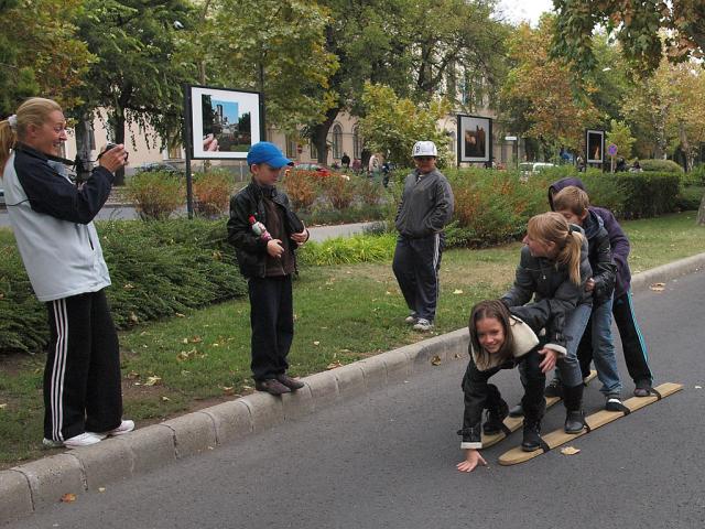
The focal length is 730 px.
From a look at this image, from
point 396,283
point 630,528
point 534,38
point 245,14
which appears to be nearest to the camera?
point 630,528

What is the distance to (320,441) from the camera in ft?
15.3

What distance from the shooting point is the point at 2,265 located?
21.5 ft

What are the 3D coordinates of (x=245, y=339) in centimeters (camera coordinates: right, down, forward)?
(-97, 68, 662)

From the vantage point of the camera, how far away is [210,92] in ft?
31.0

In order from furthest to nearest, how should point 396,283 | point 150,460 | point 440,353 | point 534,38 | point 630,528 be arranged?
point 534,38 → point 396,283 → point 440,353 → point 150,460 → point 630,528

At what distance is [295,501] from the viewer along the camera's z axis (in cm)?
376

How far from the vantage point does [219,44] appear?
1745cm

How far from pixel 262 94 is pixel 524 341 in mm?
7077

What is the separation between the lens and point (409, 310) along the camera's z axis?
25.9 ft

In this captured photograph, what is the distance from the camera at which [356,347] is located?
252 inches

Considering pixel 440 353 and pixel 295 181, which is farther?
pixel 295 181

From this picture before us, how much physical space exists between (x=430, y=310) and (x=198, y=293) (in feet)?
8.42

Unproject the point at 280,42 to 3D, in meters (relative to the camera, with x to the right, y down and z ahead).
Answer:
(-1.63, -5.03, 16.61)

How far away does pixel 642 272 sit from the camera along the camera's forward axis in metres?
10.8

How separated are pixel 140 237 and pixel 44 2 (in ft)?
25.5

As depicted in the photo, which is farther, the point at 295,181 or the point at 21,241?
the point at 295,181

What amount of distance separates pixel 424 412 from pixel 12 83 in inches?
281

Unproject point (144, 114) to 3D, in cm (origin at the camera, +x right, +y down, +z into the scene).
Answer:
(-1018, -737, 3597)

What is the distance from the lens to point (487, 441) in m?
4.48

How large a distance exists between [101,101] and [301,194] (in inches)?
690

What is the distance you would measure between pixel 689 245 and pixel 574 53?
206 inches

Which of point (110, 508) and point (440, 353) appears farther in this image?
point (440, 353)
